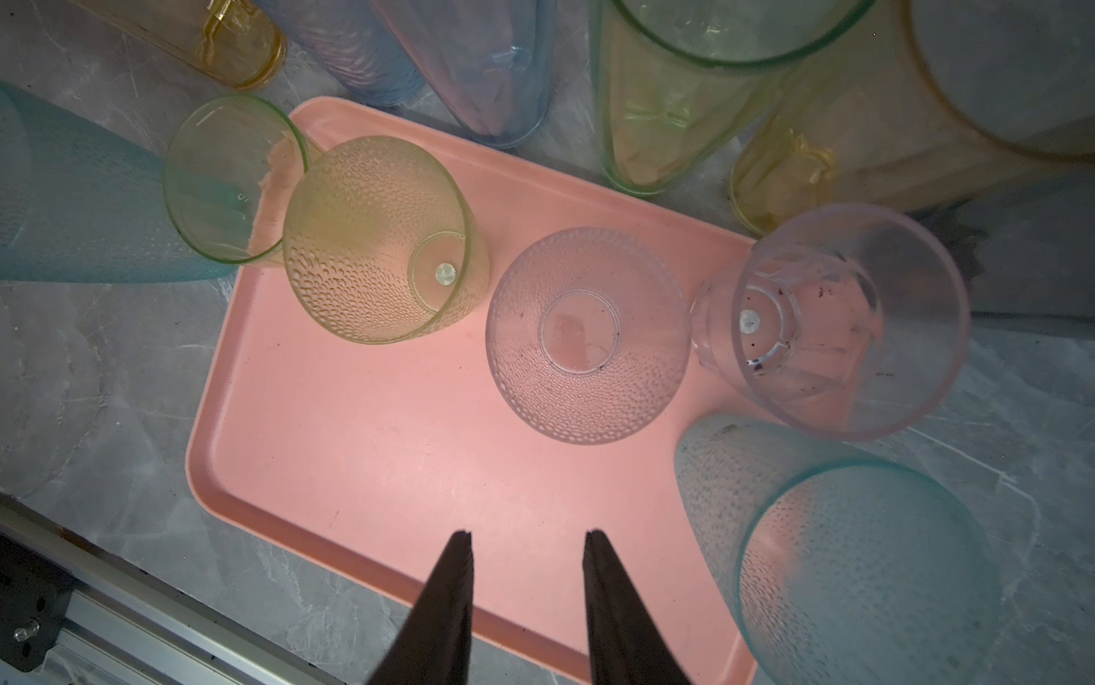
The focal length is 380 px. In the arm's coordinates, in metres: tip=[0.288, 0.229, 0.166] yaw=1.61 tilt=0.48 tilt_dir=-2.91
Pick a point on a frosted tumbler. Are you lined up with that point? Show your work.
Frosted tumbler: at (796, 334)
Where the gripper would land: (561, 422)
Offset right in the picture ≈ 0.140 m
Offset up in the picture ≈ 0.054 m
Picture right, in the arm's axes = (cos(yaw), sin(yaw)) = (cos(1.61), sin(1.61)) = (-0.039, 0.999)
Picture up, in the arm's axes = (-sin(yaw), cos(yaw)) = (-0.999, -0.039)
Move = offset right · picture right + offset up · picture up = 0.140 · (-0.039, 0.999) + 0.054 · (-0.999, -0.039) = (-0.059, 0.138) m
New position = tip + move = (0.288, 0.229) + (-0.059, 0.138) = (0.229, 0.367) m
Length of the move = √((-0.059)² + 0.138²) = 0.150 m
Lined up (within 0.02 m)? 0.150 ≥ 0.02, so no
